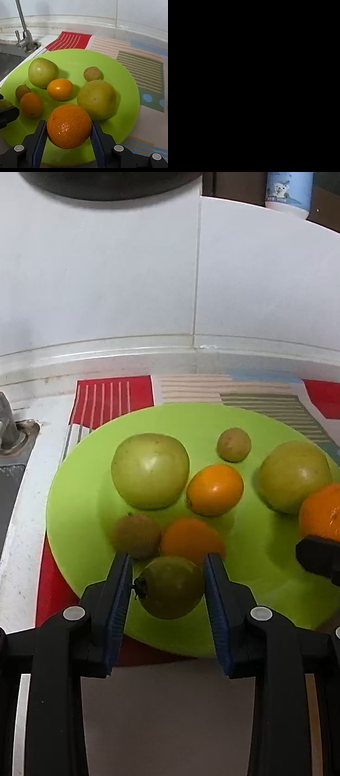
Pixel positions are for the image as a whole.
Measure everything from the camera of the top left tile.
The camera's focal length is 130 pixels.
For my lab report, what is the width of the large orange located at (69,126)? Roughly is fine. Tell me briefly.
37mm or so.
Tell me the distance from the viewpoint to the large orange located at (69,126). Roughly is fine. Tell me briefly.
I'd estimate 97mm.
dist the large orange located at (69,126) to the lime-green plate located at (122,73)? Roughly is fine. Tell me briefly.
About 150mm apart.
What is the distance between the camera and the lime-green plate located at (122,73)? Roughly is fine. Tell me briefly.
The camera is 206mm from the lime-green plate located at (122,73).
